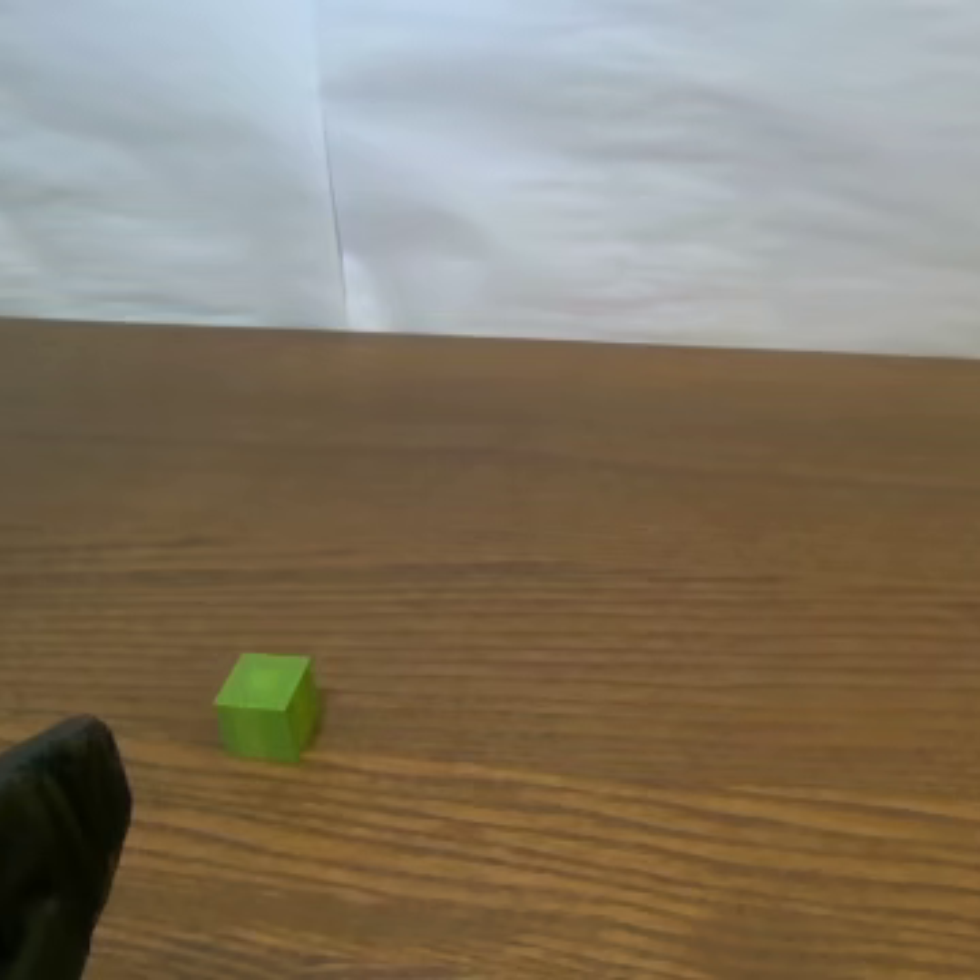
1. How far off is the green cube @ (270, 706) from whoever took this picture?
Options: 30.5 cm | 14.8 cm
30.5 cm
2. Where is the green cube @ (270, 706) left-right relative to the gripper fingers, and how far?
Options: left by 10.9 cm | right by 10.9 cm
left by 10.9 cm
